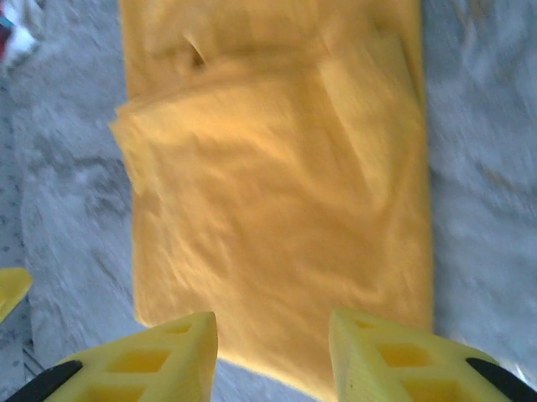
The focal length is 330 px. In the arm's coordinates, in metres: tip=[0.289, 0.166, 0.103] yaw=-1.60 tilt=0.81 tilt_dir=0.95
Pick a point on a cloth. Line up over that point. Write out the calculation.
Cloth: pixel (274, 154)
Where the gripper would land: (381, 272)
Offset right in the picture ≈ -0.059 m
Offset up in the picture ≈ 0.059 m
Picture right, in the arm's axes = (cos(yaw), sin(yaw)) = (cos(-1.60), sin(-1.60)) = (-0.029, -1.000)
Picture up, in the arm's axes = (-sin(yaw), cos(yaw)) = (1.000, -0.029)
Move = offset right × picture right + offset up × picture up = -0.059 × (-0.029, -1.000) + 0.059 × (1.000, -0.029) = (0.061, 0.057) m
Target = tip + move = (0.289, 0.166) + (0.061, 0.057) = (0.350, 0.223) m
Distance to move = √(0.061² + 0.057²) = 0.083 m
Lined up before moving (within 0.02 m)? 0.083 ≥ 0.02, so no
